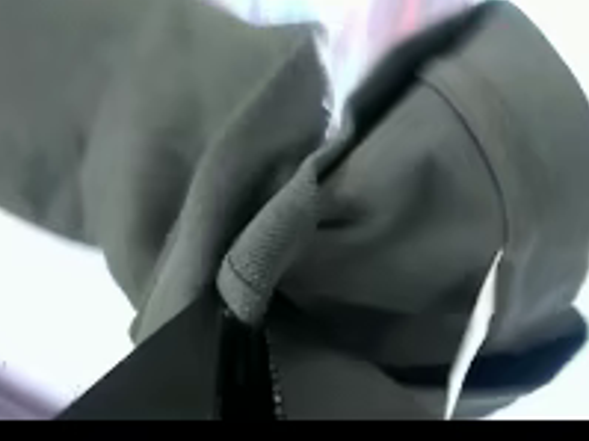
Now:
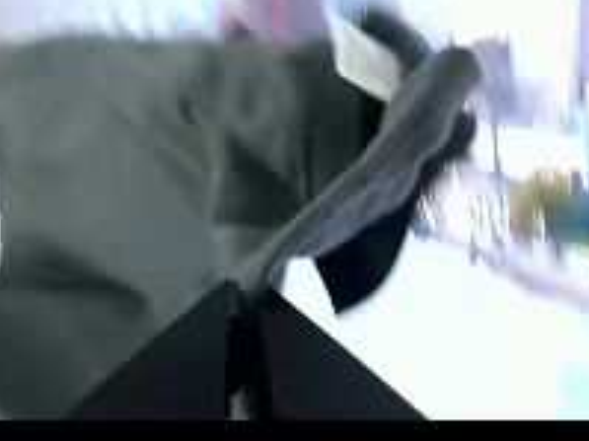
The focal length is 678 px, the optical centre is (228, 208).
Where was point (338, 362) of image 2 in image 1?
on the gripper
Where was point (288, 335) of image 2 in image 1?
on the gripper
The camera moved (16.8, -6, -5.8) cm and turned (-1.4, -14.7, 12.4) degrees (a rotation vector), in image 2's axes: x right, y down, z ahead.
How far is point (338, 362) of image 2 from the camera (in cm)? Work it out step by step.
Match in image 1: it moves with the camera, so can't triangulate
Depth ≈ 11.9 cm
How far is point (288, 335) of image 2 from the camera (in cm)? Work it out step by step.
Match in image 1: it moves with the camera, so can't triangulate
Depth ≈ 13.0 cm
